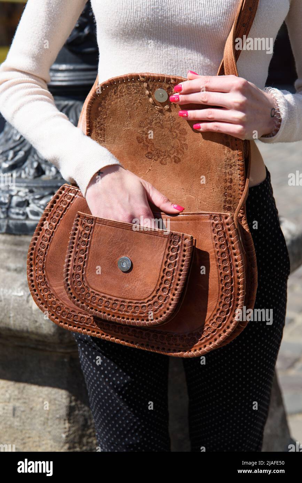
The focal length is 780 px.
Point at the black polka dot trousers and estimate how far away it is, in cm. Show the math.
Position in the image: (207, 382)
Opposite edges: (118, 449), (288, 258)
Apparent size = sqrt((288 - 118)^2 + (449 - 258)^2) = 256 px
Actual size ≈ 35.1 cm
Distance = focal length * actual size / apparent size = 780 * 35.1 / 256 = 106.9 cm
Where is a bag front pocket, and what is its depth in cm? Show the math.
Position in the image: (126, 271)
Opposite edges: (67, 256), (186, 284)
Apparent size = sqrt((186 - 67)^2 + (284 - 256)^2) = 122 px
Actual size ≈ 15.1 cm
Distance = focal length * actual size / apparent size = 780 * 15.1 / 122 = 96.5 cm
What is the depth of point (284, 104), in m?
0.975
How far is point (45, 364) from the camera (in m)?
1.372
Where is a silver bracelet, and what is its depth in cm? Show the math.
Position in the image: (274, 112)
Opposite edges: (272, 87), (275, 135)
Apparent size = sqrt((275 - 272)^2 + (135 - 87)^2) = 48 px
Actual size ≈ 6.0 cm
Distance = focal length * actual size / apparent size = 780 * 6.0 / 48 = 97.5 cm
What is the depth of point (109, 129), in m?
1.003
